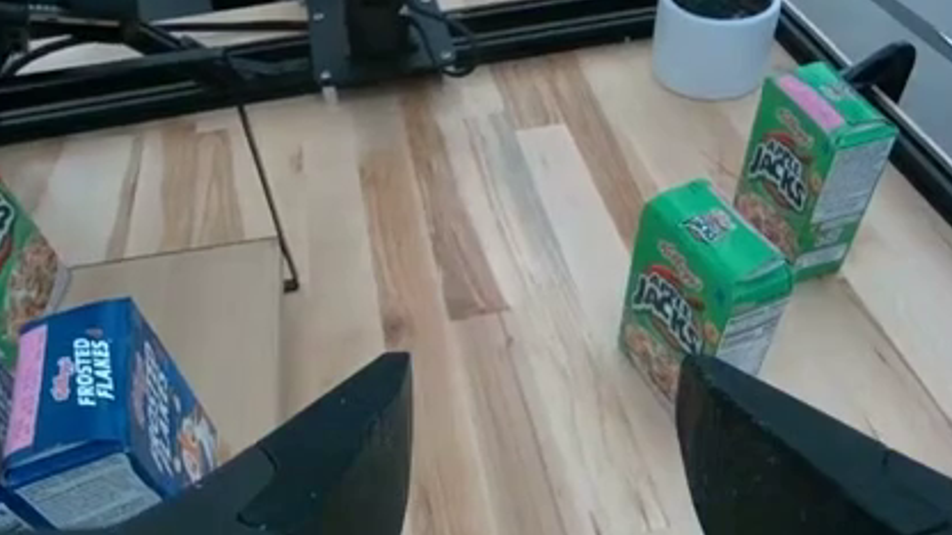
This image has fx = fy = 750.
| fingertip-to-blue cereal box at (x=110, y=430) displacement | left by 0.134 meters, then down by 0.084 meters, then forward by 0.116 meters |
| forward gap from the gripper tips along the gripper's axis to the green cereal box at (x=710, y=270) | 0.229 meters |
| the green cereal box at (x=710, y=270) lateral position vs fingertips | right by 0.098 meters |
